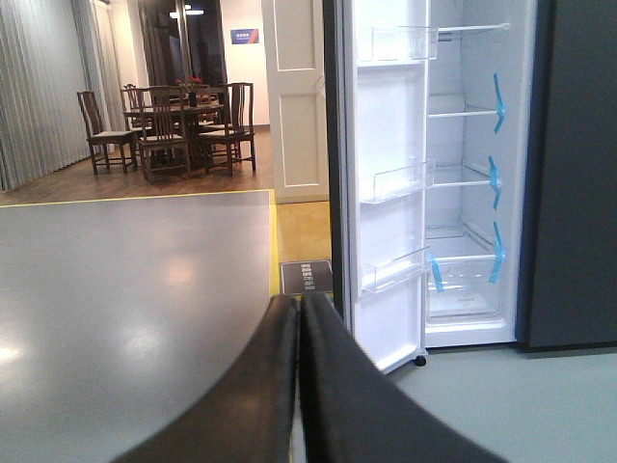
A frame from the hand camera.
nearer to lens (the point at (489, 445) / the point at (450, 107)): point at (489, 445)
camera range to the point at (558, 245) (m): 1.6
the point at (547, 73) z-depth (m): 1.5
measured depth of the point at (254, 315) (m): 2.2
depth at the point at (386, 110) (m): 1.4
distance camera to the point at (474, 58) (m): 1.9
